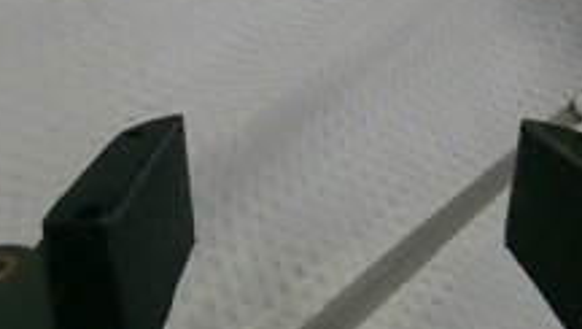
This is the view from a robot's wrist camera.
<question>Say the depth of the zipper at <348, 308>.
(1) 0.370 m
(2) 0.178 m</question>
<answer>2</answer>
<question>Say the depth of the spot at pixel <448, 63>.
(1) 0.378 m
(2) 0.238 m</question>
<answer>2</answer>
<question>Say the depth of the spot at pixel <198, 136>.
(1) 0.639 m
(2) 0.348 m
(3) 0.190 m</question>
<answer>3</answer>
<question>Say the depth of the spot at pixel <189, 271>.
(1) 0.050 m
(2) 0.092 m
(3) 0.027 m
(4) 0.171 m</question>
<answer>4</answer>
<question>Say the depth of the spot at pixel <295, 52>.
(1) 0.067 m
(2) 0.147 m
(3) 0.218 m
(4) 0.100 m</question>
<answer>3</answer>
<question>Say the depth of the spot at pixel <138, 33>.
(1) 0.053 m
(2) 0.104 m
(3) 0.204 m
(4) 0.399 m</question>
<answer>3</answer>
